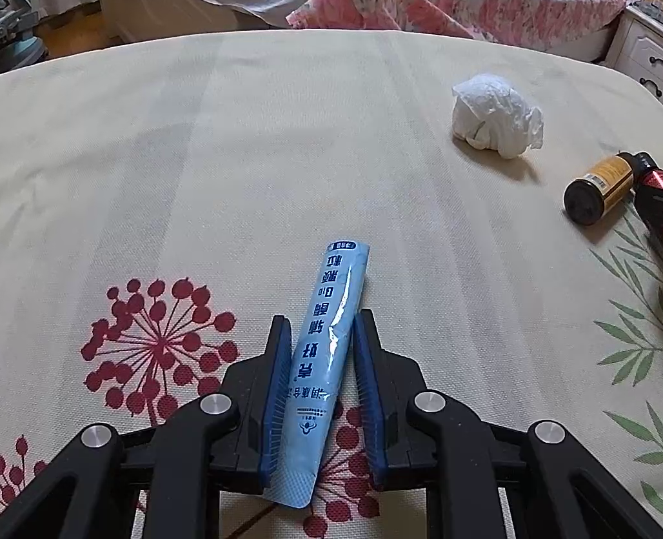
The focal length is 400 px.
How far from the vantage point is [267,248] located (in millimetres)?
149

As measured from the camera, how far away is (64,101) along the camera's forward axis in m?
0.202

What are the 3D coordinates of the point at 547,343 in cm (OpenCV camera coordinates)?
(8.2, 3.0, 13.4)

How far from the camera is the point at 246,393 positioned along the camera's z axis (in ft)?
0.275

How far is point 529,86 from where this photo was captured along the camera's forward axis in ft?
0.812

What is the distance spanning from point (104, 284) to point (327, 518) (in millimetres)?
113

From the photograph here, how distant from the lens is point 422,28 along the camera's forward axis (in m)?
0.457

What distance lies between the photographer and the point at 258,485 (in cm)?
6.5

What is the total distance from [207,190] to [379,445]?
0.132 meters

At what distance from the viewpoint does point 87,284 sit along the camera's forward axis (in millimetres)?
132

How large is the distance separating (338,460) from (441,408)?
0.159 ft

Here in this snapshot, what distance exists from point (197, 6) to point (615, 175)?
0.771 meters

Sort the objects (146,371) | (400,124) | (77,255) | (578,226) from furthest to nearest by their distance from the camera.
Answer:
(400,124) > (578,226) > (77,255) > (146,371)

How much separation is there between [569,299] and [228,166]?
162mm

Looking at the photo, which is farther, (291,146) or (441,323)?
(291,146)

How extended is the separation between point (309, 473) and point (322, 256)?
79 mm

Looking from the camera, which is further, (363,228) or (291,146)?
(291,146)

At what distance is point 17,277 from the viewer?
5.08 inches

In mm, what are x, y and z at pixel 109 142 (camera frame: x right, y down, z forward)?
(-118, -65, 179)

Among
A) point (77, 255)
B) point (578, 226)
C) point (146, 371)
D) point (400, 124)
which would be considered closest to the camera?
point (146, 371)

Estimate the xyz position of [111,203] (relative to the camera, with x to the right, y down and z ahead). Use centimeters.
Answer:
(-9.8, -2.7, 15.5)

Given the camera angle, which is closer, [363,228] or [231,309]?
[231,309]

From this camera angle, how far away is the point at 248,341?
12.8 cm
